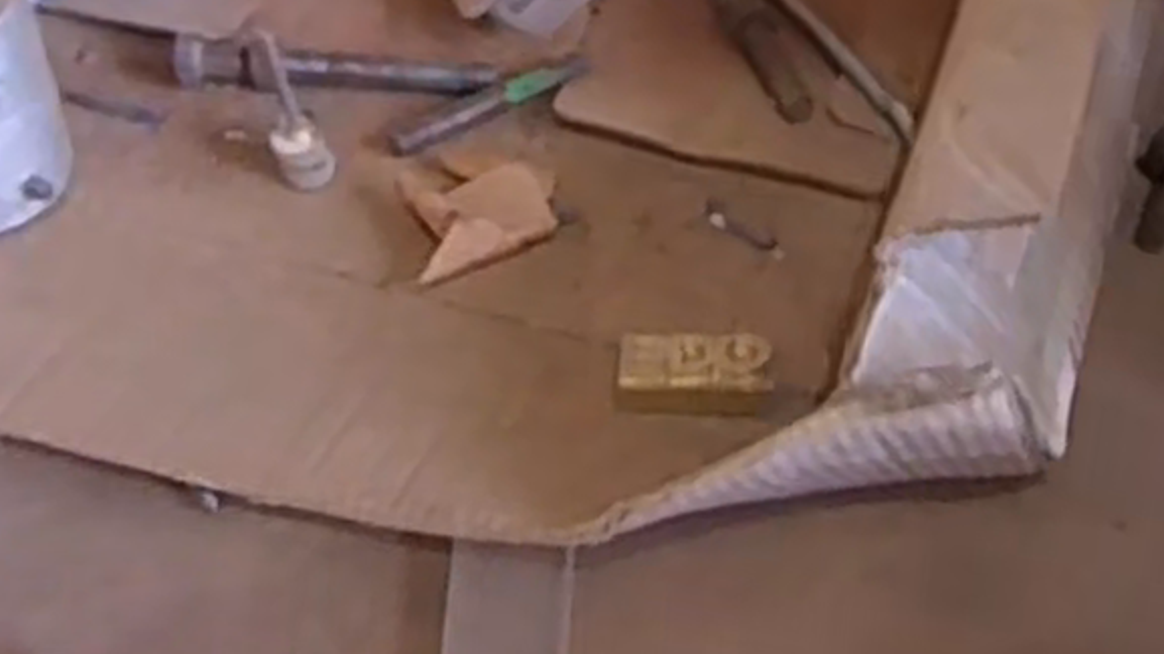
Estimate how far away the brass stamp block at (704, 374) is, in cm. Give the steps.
Opposite edges: (615, 379), (772, 380)
Actual size ≈ 3.4 cm
Apparent size = sqrt((772 - 615)^2 + (380 - 379)^2) = 157 px
Focal length ≈ 1470 px
Depth = focal length * actual size / apparent size = 1470 * 3.4 / 157 = 31.8 cm
